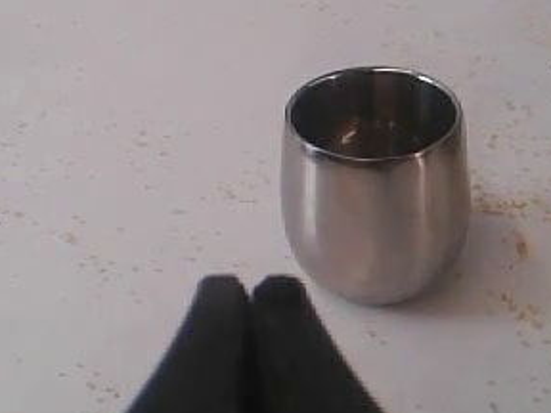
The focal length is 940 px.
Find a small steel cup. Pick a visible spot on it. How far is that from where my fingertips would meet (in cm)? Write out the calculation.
Where the fingertips would meet: at (249, 344), depth ≈ 12.0 cm
Small steel cup: at (377, 201), depth ≈ 33.6 cm
Ahead = object depth - fingertip depth = 33.6 - 12.0 = 21.6 cm
Right of the fingertips ≈ 4.9 cm
Down from the fingertips ≈ 0.7 cm
Distance = √(ahead² + right² + down²) = √(21.6² + 4.9² + 0.7²) = 22.2 cm
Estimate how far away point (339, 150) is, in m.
0.388
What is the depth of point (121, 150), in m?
0.479
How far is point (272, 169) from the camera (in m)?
0.455
